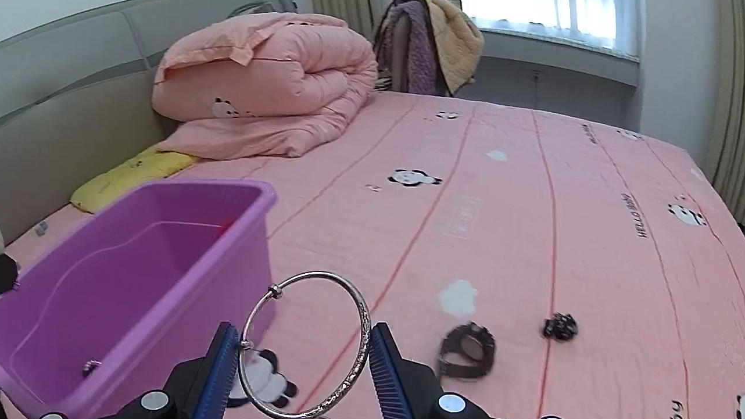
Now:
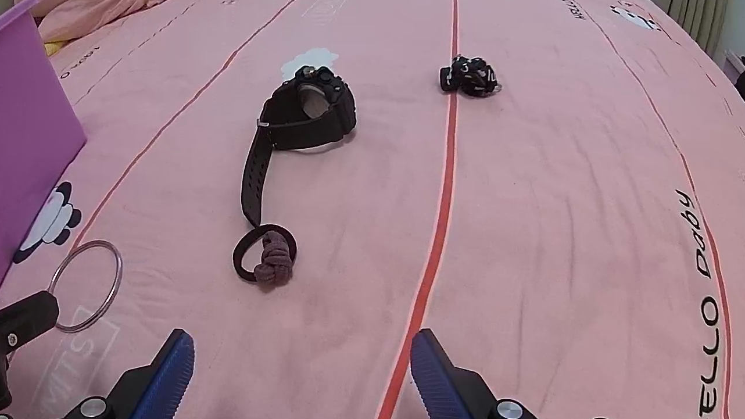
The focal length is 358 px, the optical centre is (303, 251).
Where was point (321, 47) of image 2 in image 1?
[465, 280]
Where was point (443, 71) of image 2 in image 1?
[546, 322]
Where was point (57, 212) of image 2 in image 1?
[268, 377]
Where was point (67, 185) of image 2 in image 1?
[270, 354]
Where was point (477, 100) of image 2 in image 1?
[563, 343]
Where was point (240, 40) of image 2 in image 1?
[399, 249]
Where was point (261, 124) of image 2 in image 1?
[440, 358]
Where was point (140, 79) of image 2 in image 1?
[315, 262]
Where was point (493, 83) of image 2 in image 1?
[574, 333]
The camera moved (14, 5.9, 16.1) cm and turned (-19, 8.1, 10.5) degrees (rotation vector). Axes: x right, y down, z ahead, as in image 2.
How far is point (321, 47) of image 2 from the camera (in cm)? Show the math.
Same point in image 1: (465, 280)
Lens distortion: too large to triangulate
Depth: about 34.7 cm
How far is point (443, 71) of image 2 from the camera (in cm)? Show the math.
Same point in image 1: (546, 322)
Lens distortion: too large to triangulate
Depth: about 26.3 cm
